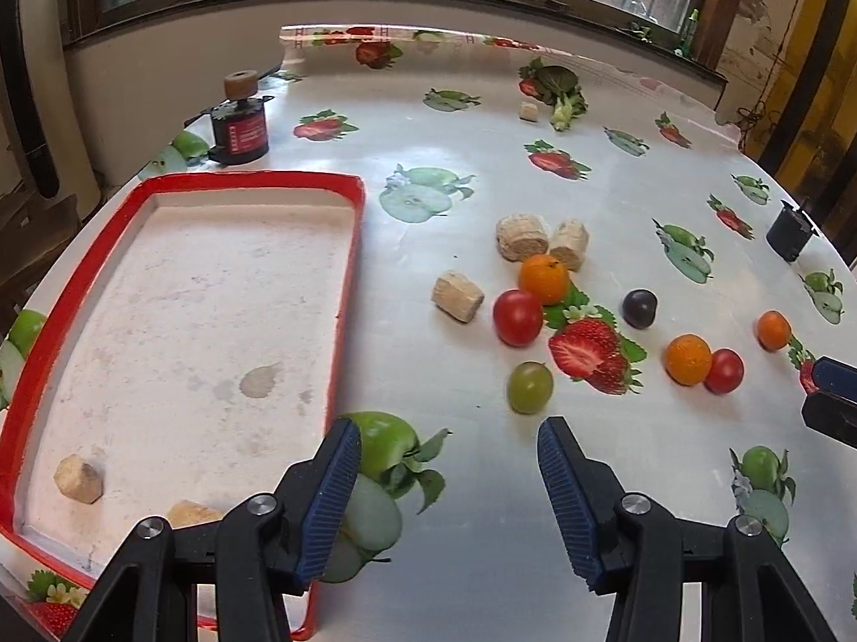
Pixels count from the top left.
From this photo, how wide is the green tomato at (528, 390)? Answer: 1.0 in.
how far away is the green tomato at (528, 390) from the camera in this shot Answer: 8.0 in.
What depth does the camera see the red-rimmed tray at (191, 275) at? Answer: 9.4 in.
